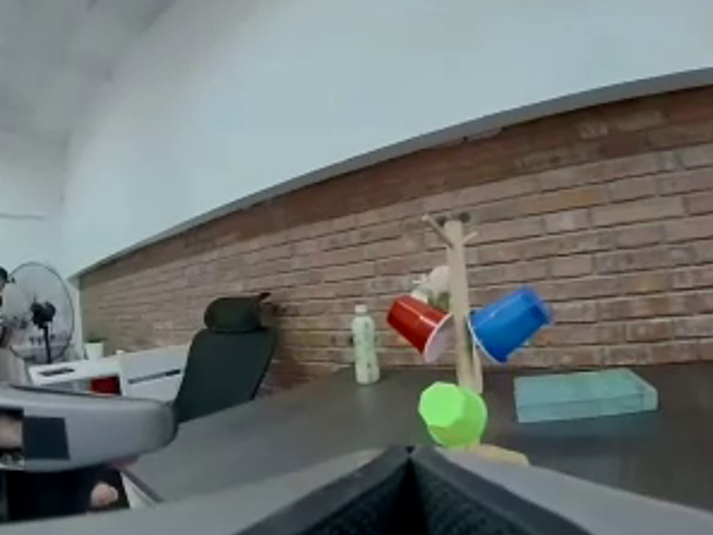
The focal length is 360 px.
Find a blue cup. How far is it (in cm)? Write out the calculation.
Location: (505, 325)
Endpoints: (480, 344), (536, 295)
Apparent span = √((536 − 480)² + (344 − 295)²) = 74 px
Real span ≈ 8.5 cm
Depth = focal length × real span ÷ apparent span = 360 × 8.5 ÷ 74 = 41.4 cm
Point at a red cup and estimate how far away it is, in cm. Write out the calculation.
Location: (423, 325)
Endpoints: (397, 298), (443, 344)
Apparent span = √((443 − 397)² + (344 − 298)²) = 65 px
Real span ≈ 8.5 cm
Depth = focal length × real span ÷ apparent span = 360 × 8.5 ÷ 65 = 47.1 cm
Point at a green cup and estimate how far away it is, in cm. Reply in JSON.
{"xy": [450, 411], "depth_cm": 35.3}
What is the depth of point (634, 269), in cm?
81.4
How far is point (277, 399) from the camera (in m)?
0.882
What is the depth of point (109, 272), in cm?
266.7
